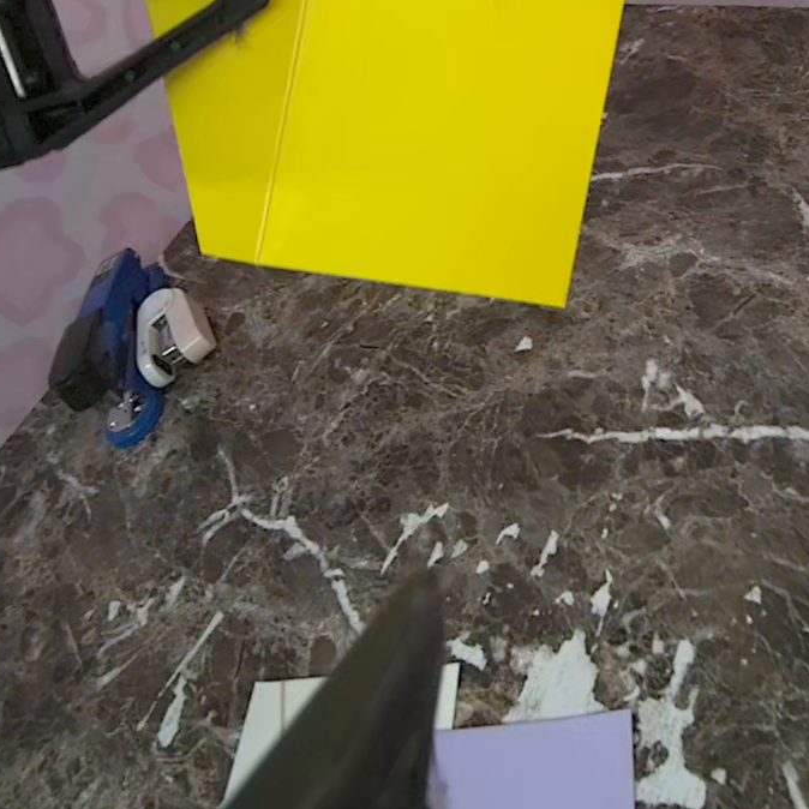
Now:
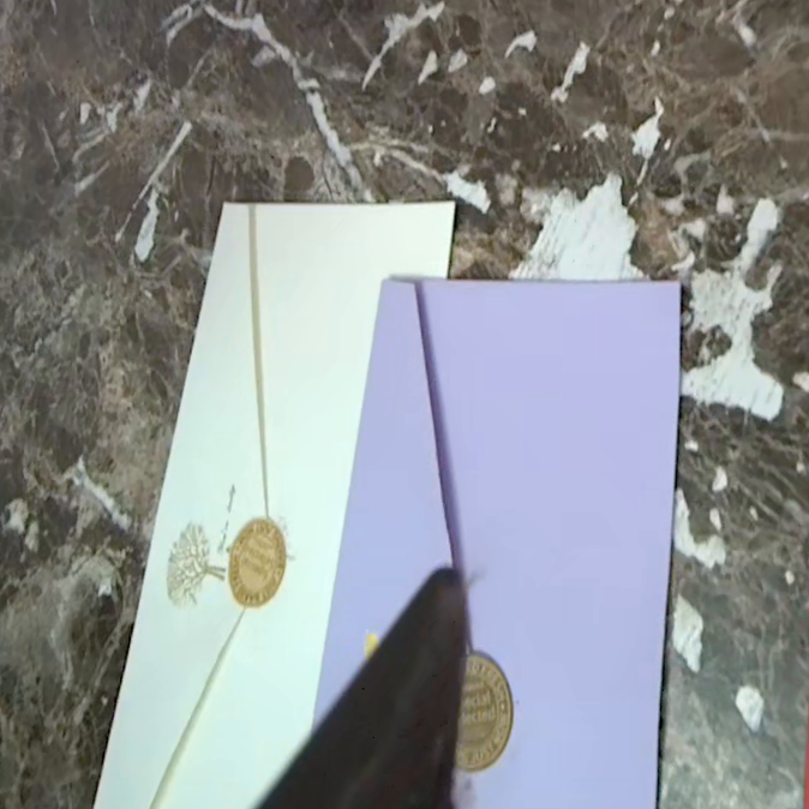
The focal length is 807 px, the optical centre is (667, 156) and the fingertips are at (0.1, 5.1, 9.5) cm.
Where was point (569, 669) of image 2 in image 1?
out of view
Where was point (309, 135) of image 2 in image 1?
[333, 616]
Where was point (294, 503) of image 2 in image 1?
out of view
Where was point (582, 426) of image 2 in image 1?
out of view
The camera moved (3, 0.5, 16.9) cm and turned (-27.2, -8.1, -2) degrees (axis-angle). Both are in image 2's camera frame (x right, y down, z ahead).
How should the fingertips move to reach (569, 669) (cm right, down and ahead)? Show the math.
Match in image 1: out of view, so can't triangulate
Depth ≈ 21.5 cm
Right of the camera ≈ -2.6 cm
Down from the camera ≈ 12.8 cm
Offset = (right, down, depth) − fingertips = (-2.6, 12.8, 21.5) − (0.1, 5.1, 9.5) = (-2.7, 7.7, 12.0) cm
Would closing now pinch that exact spot? no
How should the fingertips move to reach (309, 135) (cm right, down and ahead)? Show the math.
Match in image 1: (333, 616)
Lens distortion: small
With the camera's turn undone = (333, 616) rotated by (27.2, 8.1, 2) degrees = (487, 174)
Shift in x = 487 − 309 = 178 px
Pixels from centre = 487 − 667 = -180 px
Depth = (focal length × move right − pixels from centre × move ahead) ÷ shift = (807 × 3 − (-180) × 16.9) ÷ 178 = (2421 − (-3042)) ÷ 178 = 5463 ÷ 178 = 30.7 cm
Right of the camera = (x − centre x) × depth ÷ focal length = (309 − 667) × 30.7 ÷ 807 = -13.6 cm
Down from the camera = (y − centre y) × depth ÷ focal length = (135 − 156) × 30.7 ÷ 807 = -0.8 cm
Offset = (right, down, depth) − fingertips = (-13.6, -0.8, 30.7) − (0.1, 5.1, 9.5) = (-13.7, -5.9, 21.2) cm
Would closing now pinch that exact spot? no
